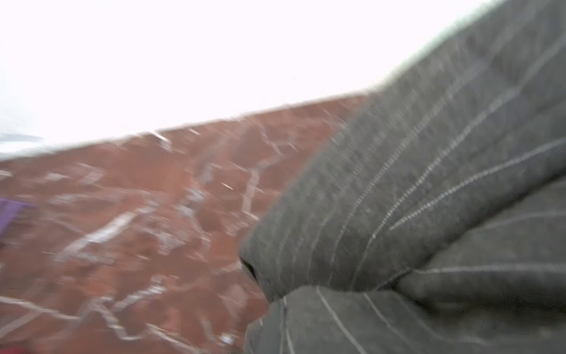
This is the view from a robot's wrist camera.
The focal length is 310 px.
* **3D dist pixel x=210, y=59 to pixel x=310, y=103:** 20.7 centimetres
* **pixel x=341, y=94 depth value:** 62.1 centimetres
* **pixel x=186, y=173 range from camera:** 50.6 centimetres
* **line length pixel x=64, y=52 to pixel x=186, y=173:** 25.7 centimetres
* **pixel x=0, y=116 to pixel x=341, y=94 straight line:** 60.7 centimetres
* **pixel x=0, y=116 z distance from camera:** 52.5 centimetres
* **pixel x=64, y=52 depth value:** 47.7 centimetres
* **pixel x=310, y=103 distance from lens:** 60.5 centimetres
